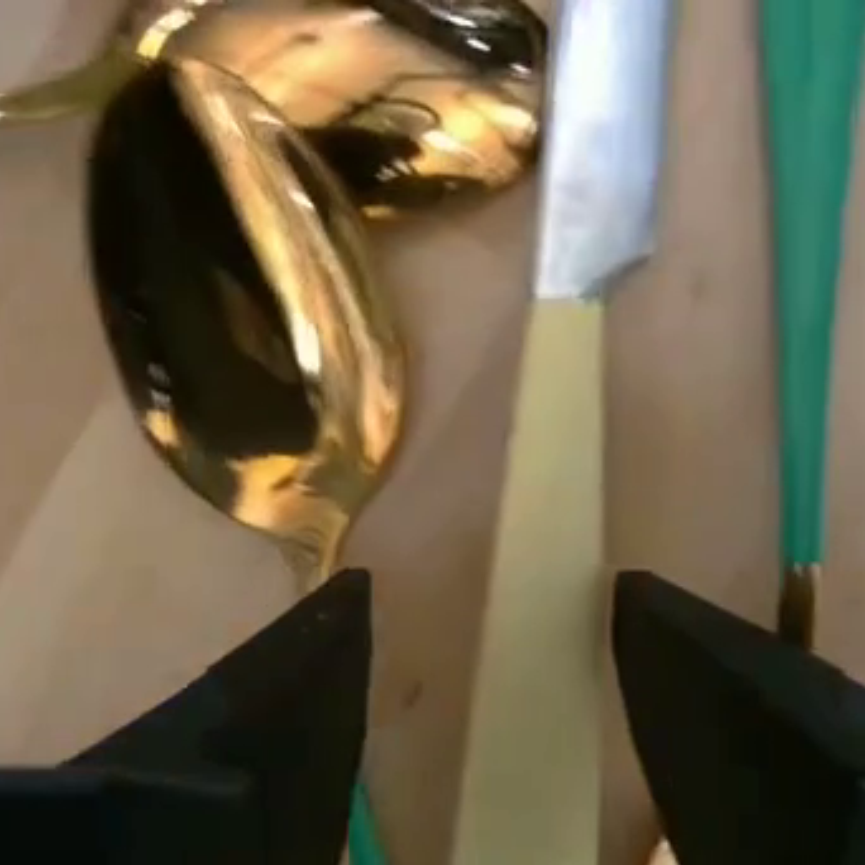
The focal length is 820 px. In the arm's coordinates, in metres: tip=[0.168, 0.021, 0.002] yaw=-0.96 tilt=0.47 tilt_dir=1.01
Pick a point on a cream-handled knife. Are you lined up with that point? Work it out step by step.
Cream-handled knife: pixel (527, 805)
Where the gripper would land: (479, 600)
Gap right in the image ≈ 0.006 m
Gap up in the image ≈ -0.028 m
Image right, in the arm's axes = (cos(yaw), sin(yaw)) = (cos(-0.96), sin(-0.96)) = (0.574, -0.819)
Image up, in the arm's axes = (-sin(yaw), cos(yaw)) = (0.819, 0.574)
Move = gap right × image right + gap up × image up = 0.006 × (0.574, -0.819) + (-0.028) × (0.819, 0.574) = (-0.019, -0.021) m
New position = tip + move = (0.168, 0.021) + (-0.019, -0.021) = (0.149, 0.000) m
Distance to move = √((-0.019)² + (-0.021)²) = 0.028 m
Lined up (within 0.02 m)? 0.028 ≥ 0.02, so no
